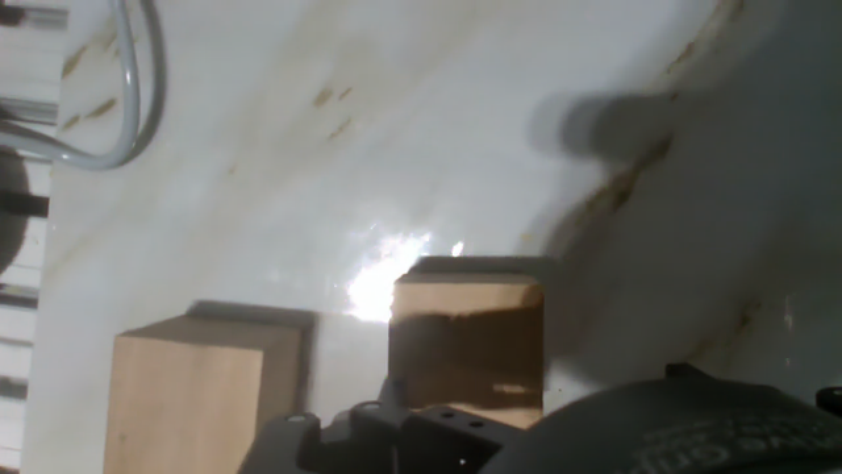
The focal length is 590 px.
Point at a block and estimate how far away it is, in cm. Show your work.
Location: (203, 370)
Opposite edges: (111, 392), (293, 406)
Apparent size = √((293 - 111)² + (406 - 392)²) = 183 px
Physical size ≈ 7.5 cm
Depth = focal length · physical size / apparent size = 590 · 7.5 / 183 = 24.2 cm
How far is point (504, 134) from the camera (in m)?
0.275
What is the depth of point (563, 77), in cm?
27.3
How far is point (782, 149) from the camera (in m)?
0.267
